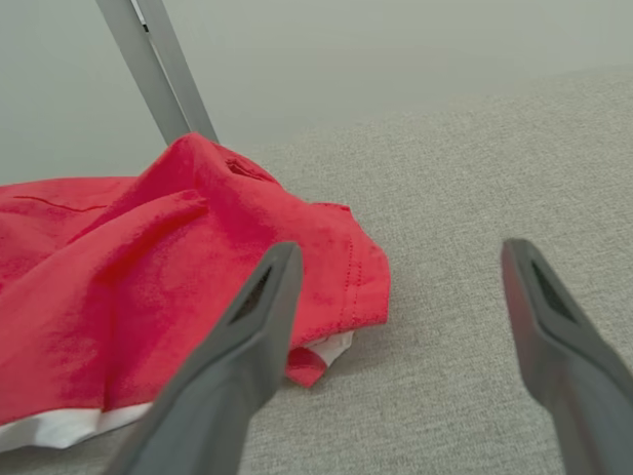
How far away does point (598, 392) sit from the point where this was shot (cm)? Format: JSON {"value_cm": 7}
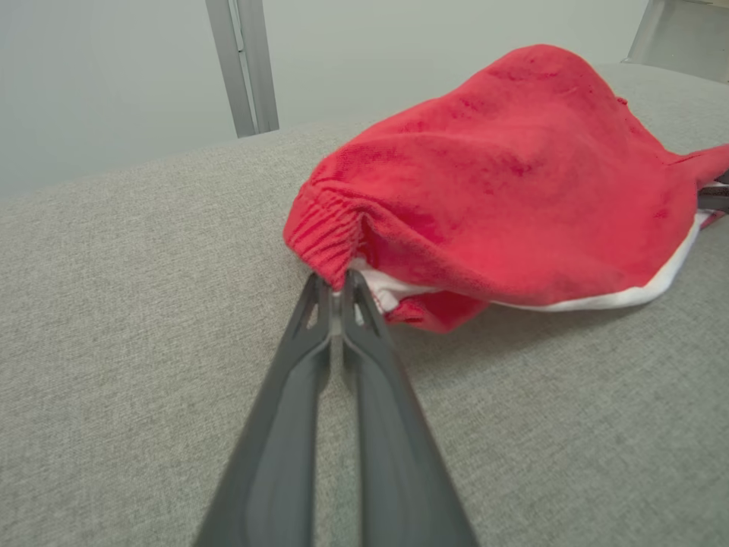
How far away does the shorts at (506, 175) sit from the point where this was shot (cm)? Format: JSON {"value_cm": 16}
